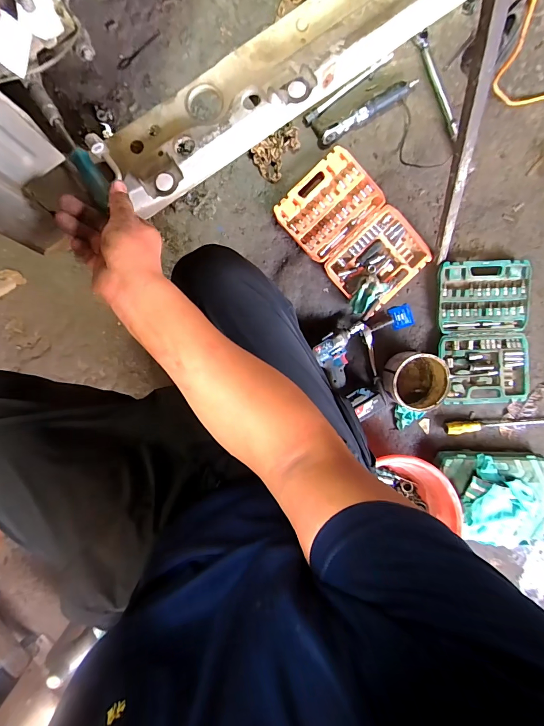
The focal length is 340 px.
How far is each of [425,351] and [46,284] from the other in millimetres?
1081

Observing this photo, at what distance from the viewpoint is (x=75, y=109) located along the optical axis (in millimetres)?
903

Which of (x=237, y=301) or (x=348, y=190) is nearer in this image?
(x=237, y=301)

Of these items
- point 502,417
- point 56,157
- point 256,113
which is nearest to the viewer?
point 56,157

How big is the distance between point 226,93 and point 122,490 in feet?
1.792

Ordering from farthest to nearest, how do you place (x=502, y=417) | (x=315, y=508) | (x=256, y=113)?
(x=502, y=417) > (x=256, y=113) > (x=315, y=508)

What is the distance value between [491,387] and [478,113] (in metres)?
0.690

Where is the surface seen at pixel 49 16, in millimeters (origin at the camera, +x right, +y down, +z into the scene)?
(-223, -346, 341)

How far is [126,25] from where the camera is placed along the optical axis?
895 mm

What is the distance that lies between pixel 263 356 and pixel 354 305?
530 mm

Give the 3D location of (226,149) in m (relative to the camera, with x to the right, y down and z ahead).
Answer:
(-0.059, -0.278, 0.443)

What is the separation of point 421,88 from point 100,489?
3.857ft

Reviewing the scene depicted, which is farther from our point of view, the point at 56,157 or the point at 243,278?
the point at 243,278

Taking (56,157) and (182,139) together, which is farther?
(182,139)

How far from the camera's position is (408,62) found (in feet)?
2.915

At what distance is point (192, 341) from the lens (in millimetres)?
357

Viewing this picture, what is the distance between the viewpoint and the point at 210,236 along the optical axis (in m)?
0.945

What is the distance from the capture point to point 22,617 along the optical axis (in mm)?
999

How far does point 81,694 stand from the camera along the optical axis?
0.259m

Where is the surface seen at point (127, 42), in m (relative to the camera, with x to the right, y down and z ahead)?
(-0.378, -0.842, 0.896)

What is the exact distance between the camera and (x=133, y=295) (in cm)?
35.7

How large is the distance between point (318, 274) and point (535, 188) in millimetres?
626

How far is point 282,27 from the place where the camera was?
1.420 feet
